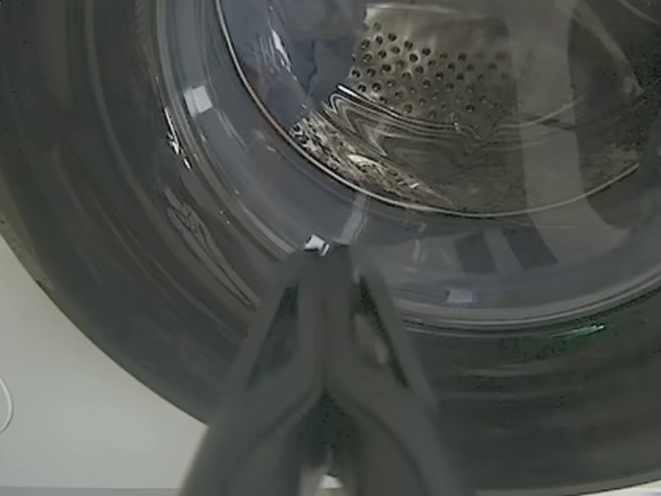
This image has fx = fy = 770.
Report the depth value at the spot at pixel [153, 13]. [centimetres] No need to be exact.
About 32 centimetres.
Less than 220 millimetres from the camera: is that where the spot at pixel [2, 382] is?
No
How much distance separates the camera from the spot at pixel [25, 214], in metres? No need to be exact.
I'd say 0.36 metres.
